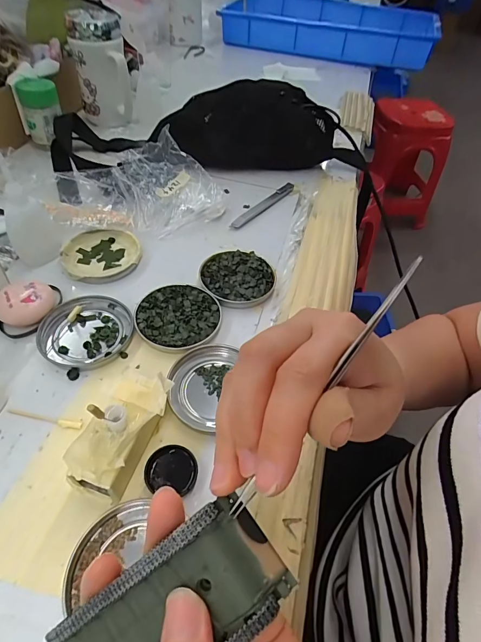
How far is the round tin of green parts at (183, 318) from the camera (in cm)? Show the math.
Endpoints: (134, 318), (221, 318)
Actual size ≈ 8.1 cm
Size in pixels = 221 − 134 = 87 px
Focal length ≈ 370 px
Depth = focal length × actual size ÷ size in pixels = 370 × 8.1 ÷ 87 = 34.4 cm
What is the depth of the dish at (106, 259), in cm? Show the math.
Endpoints: (60, 256), (141, 256)
Actual size ≈ 8.8 cm
Size in pixels = 141 − 60 = 81 px
Depth = focal length × actual size ÷ size in pixels = 370 × 8.8 ÷ 81 = 40.2 cm
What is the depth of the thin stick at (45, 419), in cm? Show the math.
Endpoints: (7, 412), (82, 426)
Actual size ≈ 5.8 cm
Size in pixels = √((82 − 7)² + (426 − 412)²) = 76 px
Depth = focal length × actual size ÷ size in pixels = 370 × 5.8 ÷ 76 = 28.2 cm
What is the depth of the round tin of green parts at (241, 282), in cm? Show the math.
Endpoints: (199, 278), (275, 278)
Actual size ≈ 8.0 cm
Size in pixels = 275 − 199 = 76 px
Depth = focal length × actual size ÷ size in pixels = 370 × 8.0 ÷ 76 = 38.9 cm
